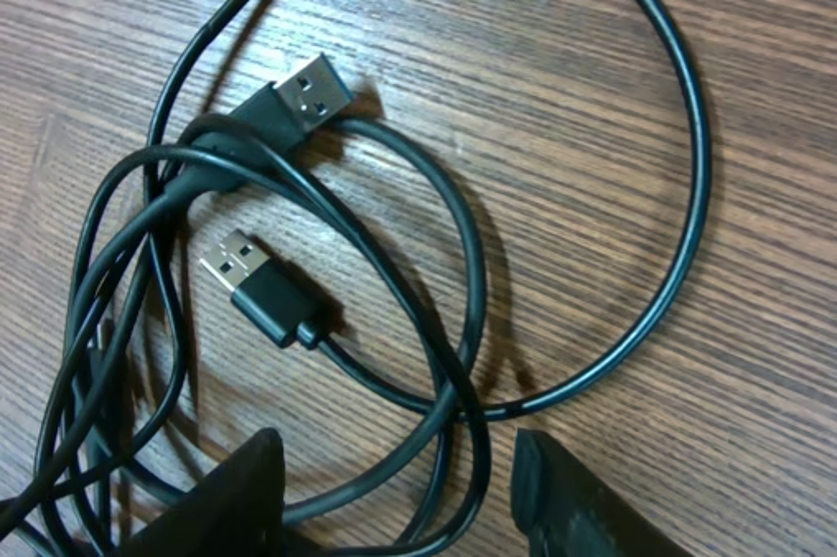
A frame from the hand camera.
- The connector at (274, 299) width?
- 0.5 inches
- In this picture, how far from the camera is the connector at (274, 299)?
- 4.7 inches
